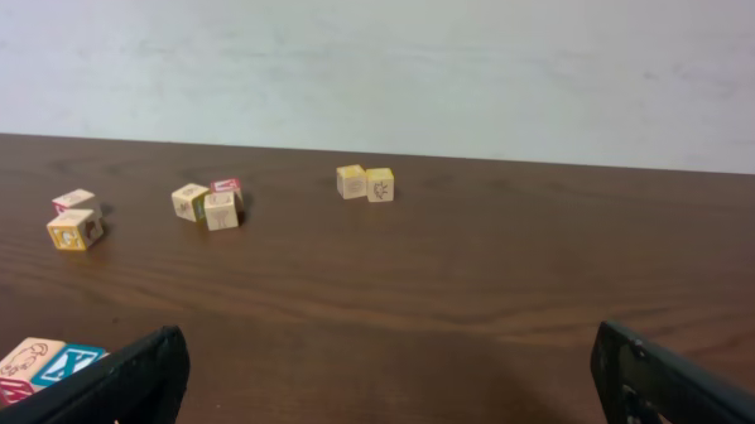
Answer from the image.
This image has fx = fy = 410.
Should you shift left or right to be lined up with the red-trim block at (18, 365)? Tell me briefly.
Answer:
Hmm, left.
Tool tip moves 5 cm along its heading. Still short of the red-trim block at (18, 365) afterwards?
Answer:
Yes
